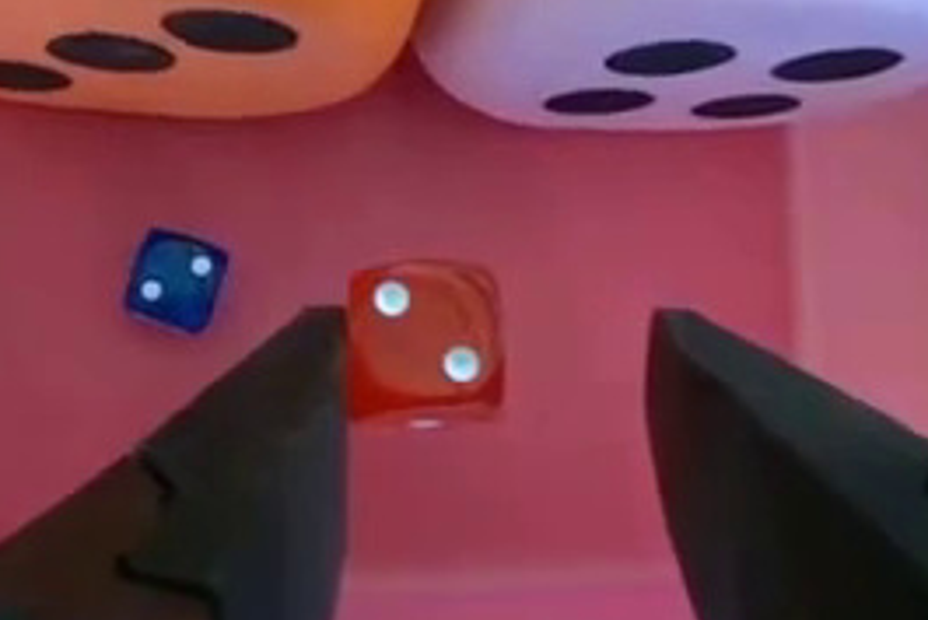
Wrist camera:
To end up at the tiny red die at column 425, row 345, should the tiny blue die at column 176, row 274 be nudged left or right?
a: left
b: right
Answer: b: right
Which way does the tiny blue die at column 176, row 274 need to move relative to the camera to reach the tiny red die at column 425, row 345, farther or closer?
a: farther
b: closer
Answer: b: closer
